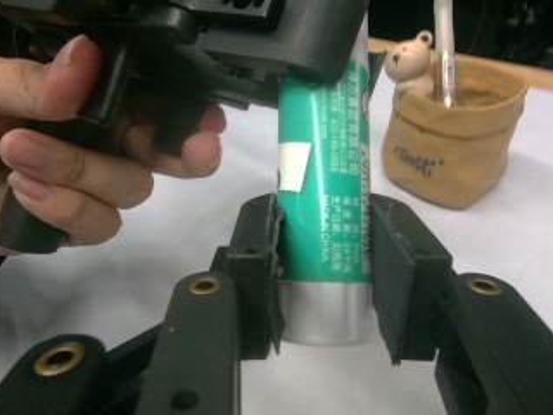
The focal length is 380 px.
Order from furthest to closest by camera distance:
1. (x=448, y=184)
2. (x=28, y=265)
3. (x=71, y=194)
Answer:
1. (x=28, y=265)
2. (x=448, y=184)
3. (x=71, y=194)

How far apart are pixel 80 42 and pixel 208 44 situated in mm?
43

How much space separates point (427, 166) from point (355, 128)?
0.172m

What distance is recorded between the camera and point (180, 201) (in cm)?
31.0

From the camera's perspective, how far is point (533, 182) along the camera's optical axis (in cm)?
26.4

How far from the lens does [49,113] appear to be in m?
0.121

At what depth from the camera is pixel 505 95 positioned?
23.8 cm

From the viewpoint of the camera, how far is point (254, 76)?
0.129 metres

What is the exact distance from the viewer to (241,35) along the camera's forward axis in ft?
0.313

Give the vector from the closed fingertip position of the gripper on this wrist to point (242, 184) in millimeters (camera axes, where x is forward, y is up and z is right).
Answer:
(204, 26, -39)

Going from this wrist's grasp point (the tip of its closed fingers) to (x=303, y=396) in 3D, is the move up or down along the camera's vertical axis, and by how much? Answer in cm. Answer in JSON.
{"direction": "down", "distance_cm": 8.3}

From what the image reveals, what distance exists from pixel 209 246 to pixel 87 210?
0.397 ft

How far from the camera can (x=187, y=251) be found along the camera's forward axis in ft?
0.864

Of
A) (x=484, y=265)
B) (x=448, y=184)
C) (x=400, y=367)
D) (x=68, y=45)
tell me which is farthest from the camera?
(x=448, y=184)

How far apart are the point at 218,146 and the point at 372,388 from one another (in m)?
0.131

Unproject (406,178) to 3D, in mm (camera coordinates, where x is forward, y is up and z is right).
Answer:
(265, 20, 93)

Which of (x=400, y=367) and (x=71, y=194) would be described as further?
(x=400, y=367)

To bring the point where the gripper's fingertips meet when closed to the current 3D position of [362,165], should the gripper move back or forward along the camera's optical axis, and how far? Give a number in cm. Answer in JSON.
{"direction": "back", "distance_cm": 2.0}

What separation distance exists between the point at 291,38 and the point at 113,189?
100 mm

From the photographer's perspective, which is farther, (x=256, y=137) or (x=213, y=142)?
(x=256, y=137)

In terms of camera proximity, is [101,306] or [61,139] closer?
[61,139]

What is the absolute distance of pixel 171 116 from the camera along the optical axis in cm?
15.4

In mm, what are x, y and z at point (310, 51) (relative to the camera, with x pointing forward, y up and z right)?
(88, 37, 8)

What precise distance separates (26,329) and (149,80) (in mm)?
176

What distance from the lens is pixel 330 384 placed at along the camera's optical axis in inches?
7.03

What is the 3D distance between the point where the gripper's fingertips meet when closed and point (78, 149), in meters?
0.095

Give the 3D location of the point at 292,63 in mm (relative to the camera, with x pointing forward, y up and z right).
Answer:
(89, 34, 4)
